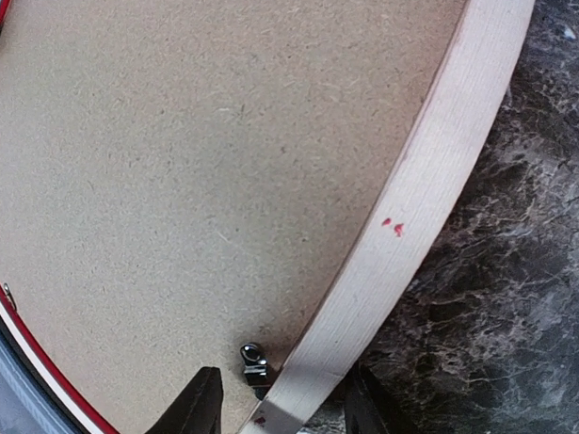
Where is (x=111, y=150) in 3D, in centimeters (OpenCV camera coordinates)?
(-7.1, -2.7, 11.3)

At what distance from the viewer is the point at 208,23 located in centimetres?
9.5

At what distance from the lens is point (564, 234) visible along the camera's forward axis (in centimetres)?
7.1

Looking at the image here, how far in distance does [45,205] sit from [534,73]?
21.1 cm

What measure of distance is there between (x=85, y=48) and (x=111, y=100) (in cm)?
3.9

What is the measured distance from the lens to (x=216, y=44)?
3.74 inches

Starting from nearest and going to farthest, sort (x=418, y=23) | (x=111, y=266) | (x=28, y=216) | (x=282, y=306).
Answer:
(x=418, y=23), (x=282, y=306), (x=111, y=266), (x=28, y=216)

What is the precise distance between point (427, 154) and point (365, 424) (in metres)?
0.069

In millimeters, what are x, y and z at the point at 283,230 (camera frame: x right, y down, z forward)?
(-2, 4, 96)

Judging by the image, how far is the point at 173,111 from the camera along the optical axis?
102 mm

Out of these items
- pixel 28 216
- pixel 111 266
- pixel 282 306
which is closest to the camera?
pixel 282 306

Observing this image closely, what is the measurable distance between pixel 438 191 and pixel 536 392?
82 millimetres

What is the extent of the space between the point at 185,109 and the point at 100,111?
0.153 ft

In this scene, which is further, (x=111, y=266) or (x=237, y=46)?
(x=111, y=266)

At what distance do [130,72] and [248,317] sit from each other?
4.02 inches

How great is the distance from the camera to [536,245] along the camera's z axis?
0.245 ft

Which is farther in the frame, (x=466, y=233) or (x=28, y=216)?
(x=28, y=216)

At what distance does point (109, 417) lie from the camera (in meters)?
0.135

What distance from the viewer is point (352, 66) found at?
3.32 inches

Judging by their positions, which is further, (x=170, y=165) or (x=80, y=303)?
(x=80, y=303)

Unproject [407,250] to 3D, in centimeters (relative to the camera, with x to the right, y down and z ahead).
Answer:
(2.9, 0.8, 7.5)

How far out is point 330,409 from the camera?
103mm

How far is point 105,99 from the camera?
11.2 centimetres
